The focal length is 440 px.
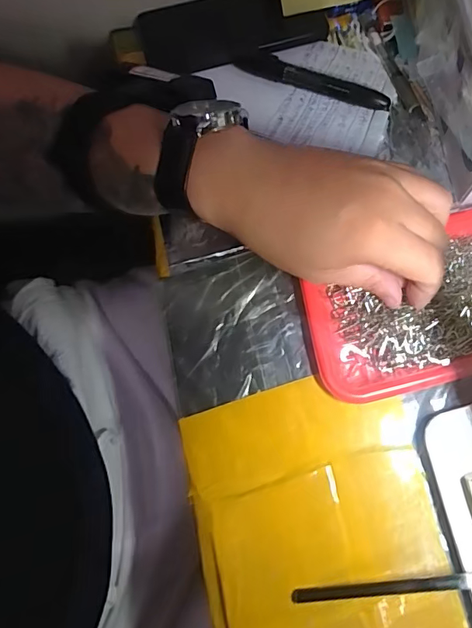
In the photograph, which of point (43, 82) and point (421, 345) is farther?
point (43, 82)

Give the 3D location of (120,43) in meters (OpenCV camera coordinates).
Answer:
(-0.108, -0.260, 0.414)

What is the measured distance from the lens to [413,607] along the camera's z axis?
0.865 ft

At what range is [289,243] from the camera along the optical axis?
238 mm

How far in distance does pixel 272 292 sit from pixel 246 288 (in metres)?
0.019

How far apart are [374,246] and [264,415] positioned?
13.4 cm

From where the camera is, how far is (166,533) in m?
0.443

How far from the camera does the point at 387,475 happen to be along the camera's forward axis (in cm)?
27.7

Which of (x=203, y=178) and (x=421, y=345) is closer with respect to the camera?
(x=203, y=178)

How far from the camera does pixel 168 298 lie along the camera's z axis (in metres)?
0.330

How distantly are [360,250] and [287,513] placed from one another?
16.2 centimetres

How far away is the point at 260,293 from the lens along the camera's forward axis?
31.3 centimetres

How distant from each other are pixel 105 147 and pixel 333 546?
267 mm

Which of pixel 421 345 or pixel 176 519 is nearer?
pixel 421 345

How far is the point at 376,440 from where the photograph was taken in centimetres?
28.1

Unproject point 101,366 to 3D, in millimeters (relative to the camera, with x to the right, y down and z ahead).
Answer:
(-113, 38, 463)

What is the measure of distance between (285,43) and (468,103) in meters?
0.199

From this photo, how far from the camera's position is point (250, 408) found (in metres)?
0.299

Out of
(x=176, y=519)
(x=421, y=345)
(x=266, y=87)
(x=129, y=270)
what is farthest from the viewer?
(x=129, y=270)

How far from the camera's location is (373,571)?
26.8 cm

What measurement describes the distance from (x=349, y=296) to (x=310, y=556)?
0.149 metres

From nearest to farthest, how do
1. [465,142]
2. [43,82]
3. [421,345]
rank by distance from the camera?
[465,142] < [421,345] < [43,82]

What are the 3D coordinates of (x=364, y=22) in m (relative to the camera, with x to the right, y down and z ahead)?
(0.111, -0.263, 0.337)
